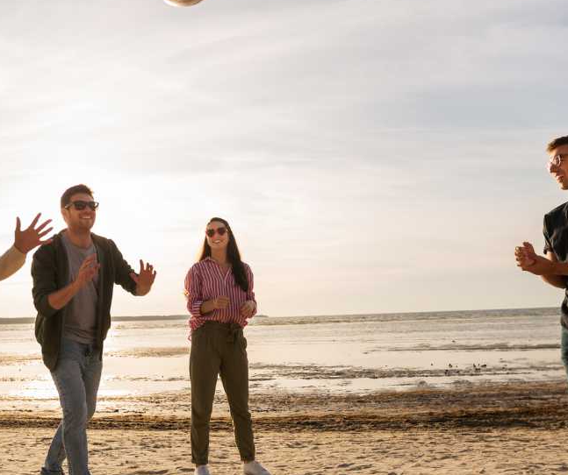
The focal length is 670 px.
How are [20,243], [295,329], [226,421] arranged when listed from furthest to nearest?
[295,329] → [226,421] → [20,243]

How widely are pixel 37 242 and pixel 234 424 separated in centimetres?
321

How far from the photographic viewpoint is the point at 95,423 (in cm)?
1133

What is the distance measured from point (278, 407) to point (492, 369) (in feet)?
28.1

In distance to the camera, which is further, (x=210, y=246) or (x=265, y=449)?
(x=265, y=449)

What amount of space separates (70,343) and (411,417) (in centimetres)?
707

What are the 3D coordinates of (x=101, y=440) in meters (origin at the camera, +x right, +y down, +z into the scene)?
(-2.55, 2.84, 9.53)

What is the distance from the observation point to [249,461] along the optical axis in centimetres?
677

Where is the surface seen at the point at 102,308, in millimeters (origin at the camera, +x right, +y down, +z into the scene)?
(-1526, 600, 5693)

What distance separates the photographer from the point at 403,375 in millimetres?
18558

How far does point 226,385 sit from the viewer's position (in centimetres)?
666

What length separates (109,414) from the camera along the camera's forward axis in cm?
1293

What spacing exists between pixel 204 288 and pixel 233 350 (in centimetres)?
67

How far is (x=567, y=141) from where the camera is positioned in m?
4.78

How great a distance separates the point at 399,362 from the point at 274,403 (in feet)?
32.4

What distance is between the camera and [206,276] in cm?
679

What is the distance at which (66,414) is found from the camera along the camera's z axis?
5285 millimetres

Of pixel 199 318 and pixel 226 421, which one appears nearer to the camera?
pixel 199 318

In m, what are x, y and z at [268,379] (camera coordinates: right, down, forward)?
(-0.44, 4.00, 18.97)

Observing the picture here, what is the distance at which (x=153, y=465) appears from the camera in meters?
7.50

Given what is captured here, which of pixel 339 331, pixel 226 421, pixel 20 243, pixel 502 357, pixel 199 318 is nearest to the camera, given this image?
pixel 20 243

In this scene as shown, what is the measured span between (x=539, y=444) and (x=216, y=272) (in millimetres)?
4603
